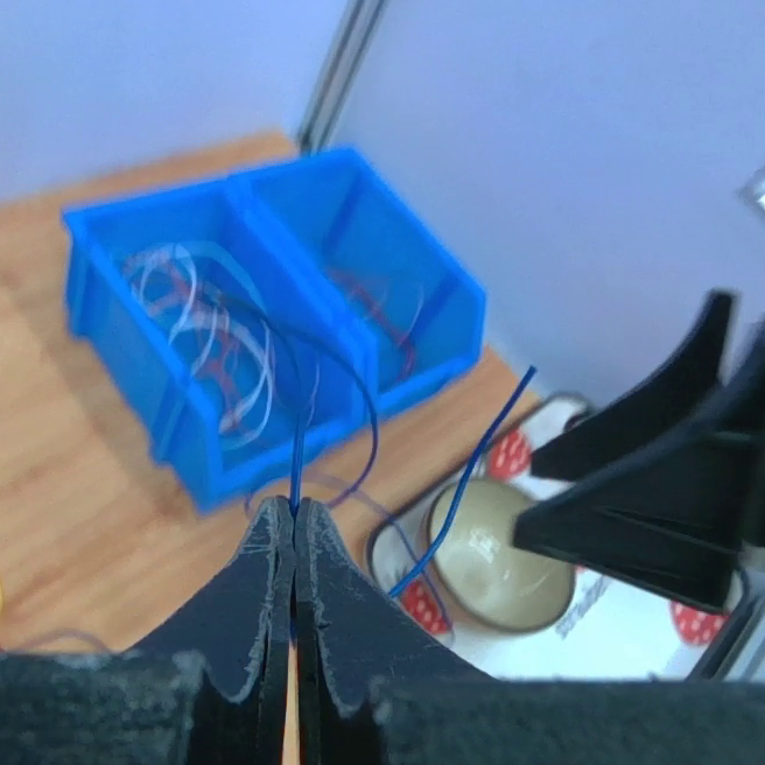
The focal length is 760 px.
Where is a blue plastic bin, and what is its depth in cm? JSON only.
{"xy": [399, 289], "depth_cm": 74.4}
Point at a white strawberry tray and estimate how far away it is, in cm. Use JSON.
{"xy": [627, 637], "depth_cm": 65.9}
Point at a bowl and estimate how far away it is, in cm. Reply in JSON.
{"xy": [507, 584], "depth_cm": 62.2}
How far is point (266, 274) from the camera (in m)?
0.633
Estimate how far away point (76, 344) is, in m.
0.641
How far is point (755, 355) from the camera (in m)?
0.243
